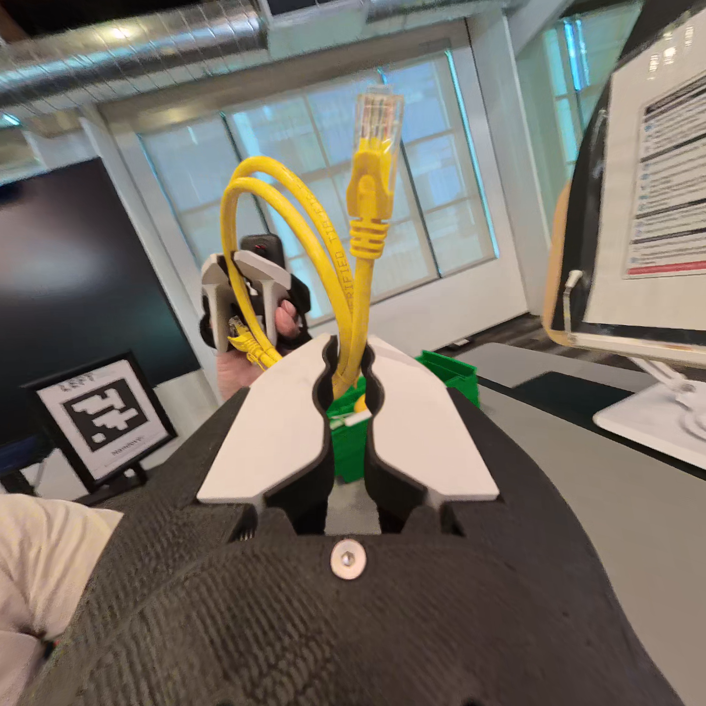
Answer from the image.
1. Now determine: point column 363, row 49 or the printed sheet at column 649, row 191, which is farther from the camera?
point column 363, row 49
2. Need depth of point column 465, row 275 from the camera. I need it in m.
3.22 metres
3. Which has the lower depth value, point column 164, row 183 or point column 524, row 616?
point column 524, row 616
4. how far is the printed sheet at column 649, row 191 from point column 524, row 616 in real life
I need it in m.
0.44 metres
